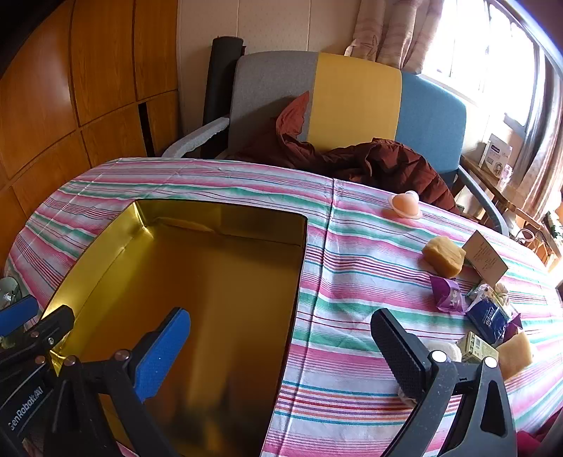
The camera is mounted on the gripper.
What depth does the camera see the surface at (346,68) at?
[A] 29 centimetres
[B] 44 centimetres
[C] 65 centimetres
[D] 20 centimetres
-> C
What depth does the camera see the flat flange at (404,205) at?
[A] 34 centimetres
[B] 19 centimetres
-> A
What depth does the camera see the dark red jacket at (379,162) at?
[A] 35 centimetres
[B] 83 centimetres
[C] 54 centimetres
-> C
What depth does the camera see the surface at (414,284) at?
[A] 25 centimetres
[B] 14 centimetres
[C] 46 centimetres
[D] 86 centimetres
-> A
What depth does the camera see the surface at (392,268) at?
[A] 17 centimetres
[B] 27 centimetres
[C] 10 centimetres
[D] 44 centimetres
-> B
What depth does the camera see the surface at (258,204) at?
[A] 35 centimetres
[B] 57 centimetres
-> A
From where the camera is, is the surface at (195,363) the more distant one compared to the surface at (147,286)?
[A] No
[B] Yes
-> A
